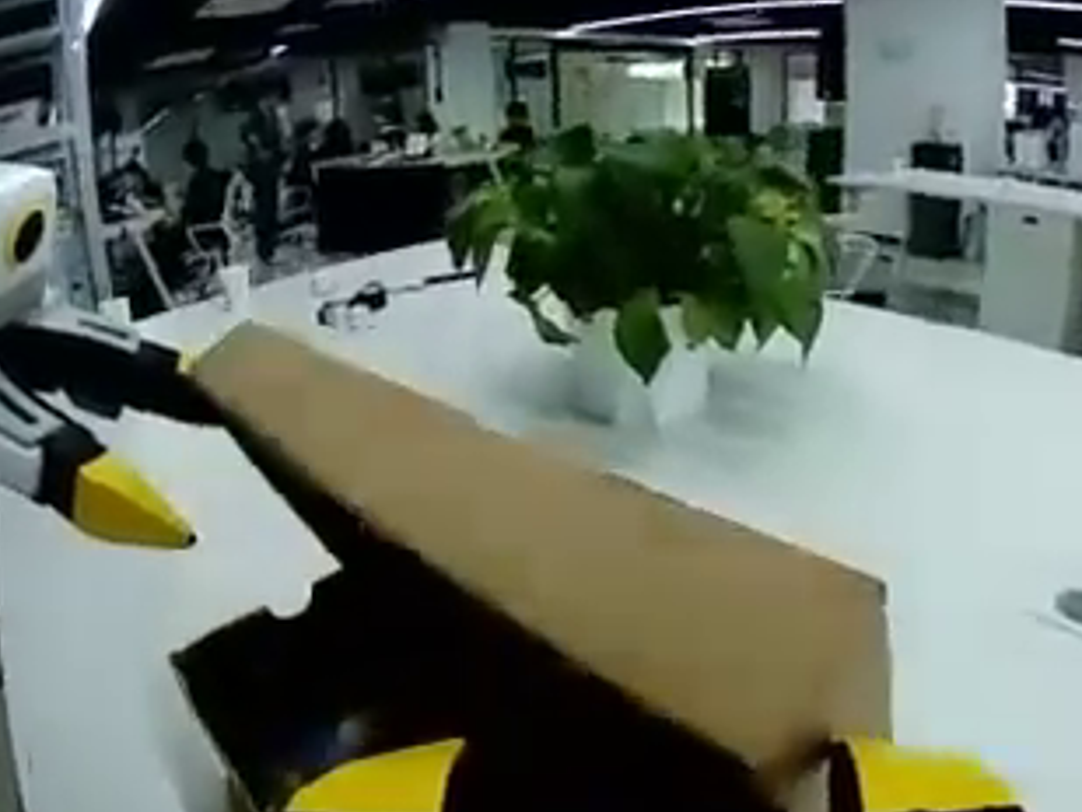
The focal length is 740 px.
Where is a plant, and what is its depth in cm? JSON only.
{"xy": [656, 225], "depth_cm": 60.9}
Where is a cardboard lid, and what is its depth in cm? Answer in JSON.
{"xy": [751, 638], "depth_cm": 12.0}
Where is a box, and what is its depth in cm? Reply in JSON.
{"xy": [625, 603], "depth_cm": 13.1}
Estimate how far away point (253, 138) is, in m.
5.428
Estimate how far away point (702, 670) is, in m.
0.115
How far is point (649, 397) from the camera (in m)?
0.726
